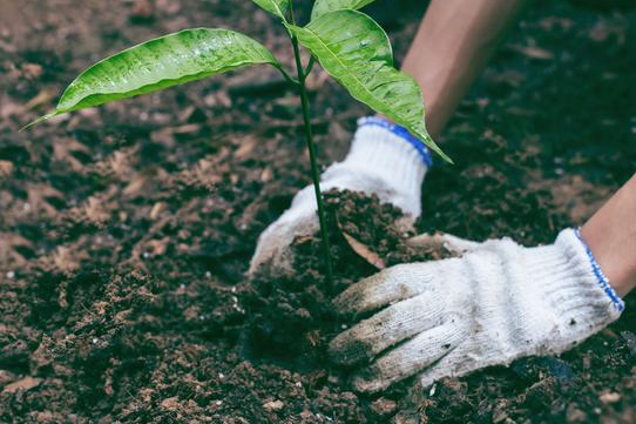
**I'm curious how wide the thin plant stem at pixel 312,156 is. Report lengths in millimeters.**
5 millimeters

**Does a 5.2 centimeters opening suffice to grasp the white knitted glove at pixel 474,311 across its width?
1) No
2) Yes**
1

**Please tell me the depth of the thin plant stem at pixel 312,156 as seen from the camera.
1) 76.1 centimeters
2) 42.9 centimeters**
1

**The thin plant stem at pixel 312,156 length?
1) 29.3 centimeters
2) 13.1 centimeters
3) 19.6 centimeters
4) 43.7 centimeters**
3

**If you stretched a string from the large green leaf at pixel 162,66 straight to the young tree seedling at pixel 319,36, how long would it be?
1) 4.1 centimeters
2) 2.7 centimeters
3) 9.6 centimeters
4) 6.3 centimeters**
3

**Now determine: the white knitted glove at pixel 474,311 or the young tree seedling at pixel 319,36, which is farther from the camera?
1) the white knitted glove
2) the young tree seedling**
1

